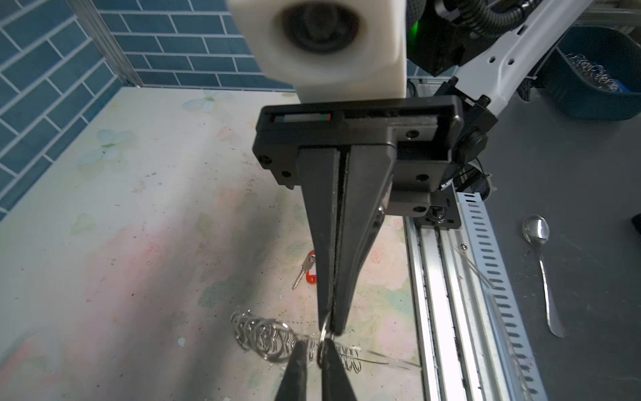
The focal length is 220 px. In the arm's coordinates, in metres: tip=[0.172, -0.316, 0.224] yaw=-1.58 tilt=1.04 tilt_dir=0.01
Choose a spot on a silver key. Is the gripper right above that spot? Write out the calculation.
Silver key: pixel (305, 268)
Spot straight below the gripper: (313, 342)
Offset right in the picture ≈ -0.017 m
Offset up in the picture ≈ 0.107 m
Picture right, in the arm's axes = (cos(yaw), sin(yaw)) = (cos(-1.58), sin(-1.58)) = (-0.009, -1.000)
Picture up, in the arm's axes = (-sin(yaw), cos(yaw)) = (1.000, -0.009)
Move = offset right × picture right + offset up × picture up = -0.017 × (-0.009, -1.000) + 0.107 × (1.000, -0.009) = (0.107, 0.016) m
New position = tip + move = (0.172, -0.316) + (0.107, 0.016) = (0.279, -0.300) m
Length of the move = √(0.107² + 0.016²) = 0.108 m
Lined up (within 0.02 m)? 0.108 ≥ 0.02, so no
